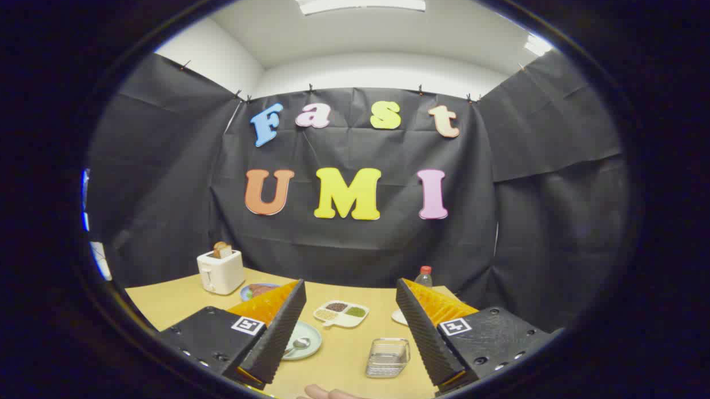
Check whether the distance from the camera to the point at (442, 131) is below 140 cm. yes
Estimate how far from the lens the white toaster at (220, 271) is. about 46 cm
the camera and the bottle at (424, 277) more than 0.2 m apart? yes
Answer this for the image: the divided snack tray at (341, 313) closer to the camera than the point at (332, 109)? yes
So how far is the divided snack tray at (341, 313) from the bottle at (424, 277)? about 30 cm
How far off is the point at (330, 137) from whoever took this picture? about 101 cm
